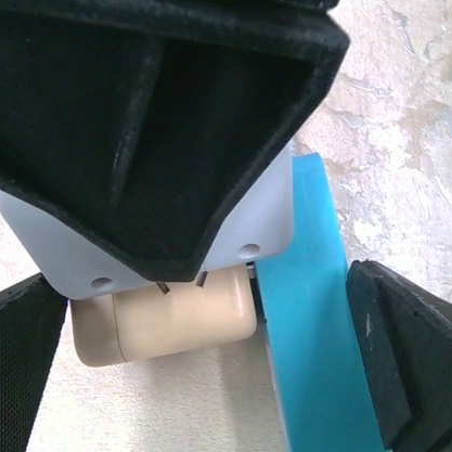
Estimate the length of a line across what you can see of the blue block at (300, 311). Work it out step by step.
Physical span ≈ 2.7 cm
Edges: (266, 318), (347, 302)
Span in the image = sqrt((347 - 266)^2 + (318 - 302)^2) = 83 px
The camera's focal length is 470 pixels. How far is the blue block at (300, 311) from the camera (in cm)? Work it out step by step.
Depth = focal length * physical span / span in the image = 470 * 2.7 / 83 = 15.3 cm
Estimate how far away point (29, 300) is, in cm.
11.9
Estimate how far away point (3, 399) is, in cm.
10.4
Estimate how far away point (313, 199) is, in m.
0.16
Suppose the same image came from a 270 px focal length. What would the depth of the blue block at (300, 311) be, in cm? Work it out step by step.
Depth = focal length * physical span / span in the image = 270 * 2.7 / 83 = 8.8 cm
